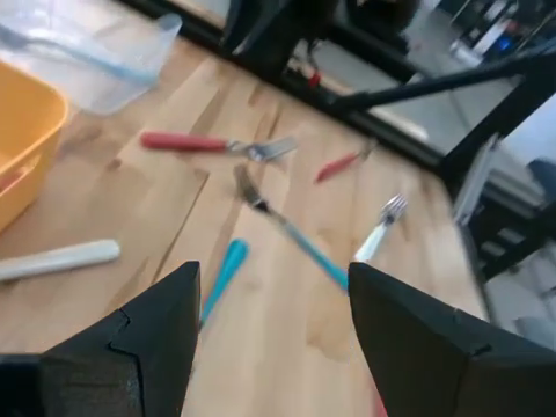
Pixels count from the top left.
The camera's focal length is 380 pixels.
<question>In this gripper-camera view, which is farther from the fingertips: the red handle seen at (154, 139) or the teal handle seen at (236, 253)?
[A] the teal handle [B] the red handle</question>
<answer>B</answer>
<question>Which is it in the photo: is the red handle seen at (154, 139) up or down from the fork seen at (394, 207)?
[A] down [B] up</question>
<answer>B</answer>
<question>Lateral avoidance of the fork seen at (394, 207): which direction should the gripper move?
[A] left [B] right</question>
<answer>A</answer>
